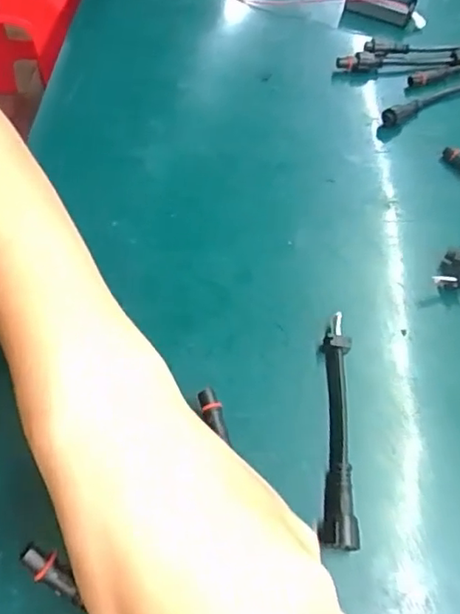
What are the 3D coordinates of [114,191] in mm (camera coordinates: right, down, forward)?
(-68, -68, 338)

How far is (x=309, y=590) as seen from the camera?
0.169 metres

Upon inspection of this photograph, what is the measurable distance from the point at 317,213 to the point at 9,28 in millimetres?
795

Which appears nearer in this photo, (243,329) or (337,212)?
(243,329)

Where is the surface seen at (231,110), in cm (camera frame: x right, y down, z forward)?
(0.1, -13.2, 38.3)

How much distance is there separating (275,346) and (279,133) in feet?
0.495

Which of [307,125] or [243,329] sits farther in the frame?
[307,125]

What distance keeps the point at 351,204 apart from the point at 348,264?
1.82 inches

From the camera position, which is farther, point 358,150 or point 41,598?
point 358,150

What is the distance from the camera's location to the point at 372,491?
26.9 cm

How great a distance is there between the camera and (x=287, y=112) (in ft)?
1.270

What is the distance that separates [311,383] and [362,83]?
24.2 cm

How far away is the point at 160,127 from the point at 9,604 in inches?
10.64

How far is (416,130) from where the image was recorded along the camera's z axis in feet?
1.312

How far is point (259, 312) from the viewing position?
1.028 feet

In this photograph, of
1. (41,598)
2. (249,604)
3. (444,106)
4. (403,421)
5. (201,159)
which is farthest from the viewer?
(444,106)

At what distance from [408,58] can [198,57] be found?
0.519ft

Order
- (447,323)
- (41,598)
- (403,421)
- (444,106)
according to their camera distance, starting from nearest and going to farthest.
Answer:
(41,598) → (403,421) → (447,323) → (444,106)

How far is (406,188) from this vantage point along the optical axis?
0.371 metres

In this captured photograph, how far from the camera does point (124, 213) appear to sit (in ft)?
1.095

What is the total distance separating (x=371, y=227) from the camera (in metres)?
0.346

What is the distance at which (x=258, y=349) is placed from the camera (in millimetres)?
307

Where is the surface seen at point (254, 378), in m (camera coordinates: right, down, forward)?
(0.012, 0.036, 0.303)
